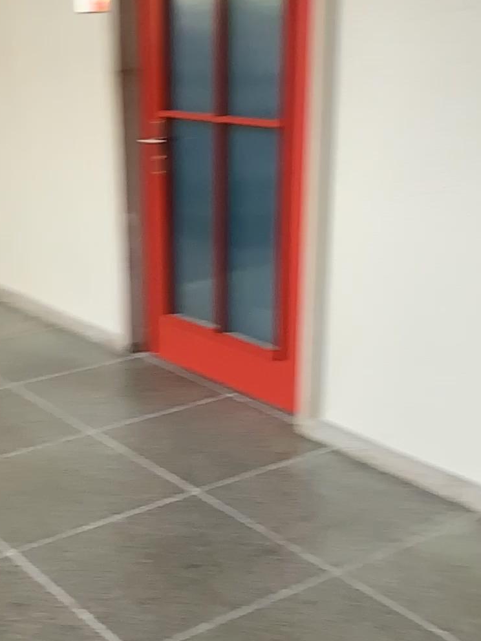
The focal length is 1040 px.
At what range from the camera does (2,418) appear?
159 inches

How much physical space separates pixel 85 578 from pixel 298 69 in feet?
6.40

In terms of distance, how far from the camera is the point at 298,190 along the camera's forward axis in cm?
387

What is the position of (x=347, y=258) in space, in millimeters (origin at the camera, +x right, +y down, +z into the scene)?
(371, -214, 3673)

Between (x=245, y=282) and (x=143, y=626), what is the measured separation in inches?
75.3

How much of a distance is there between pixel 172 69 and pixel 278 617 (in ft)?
8.36

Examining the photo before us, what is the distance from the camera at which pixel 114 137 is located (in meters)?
4.77

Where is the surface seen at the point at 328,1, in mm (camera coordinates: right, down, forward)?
(291, -1069, 3623)

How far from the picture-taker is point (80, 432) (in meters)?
3.92

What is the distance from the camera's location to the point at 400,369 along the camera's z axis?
140 inches

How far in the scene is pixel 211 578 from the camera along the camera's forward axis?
113 inches

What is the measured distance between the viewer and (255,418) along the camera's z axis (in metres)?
4.08

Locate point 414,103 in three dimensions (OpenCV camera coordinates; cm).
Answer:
(54, -67, 332)

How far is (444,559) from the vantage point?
3003mm

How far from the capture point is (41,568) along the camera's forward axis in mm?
2900
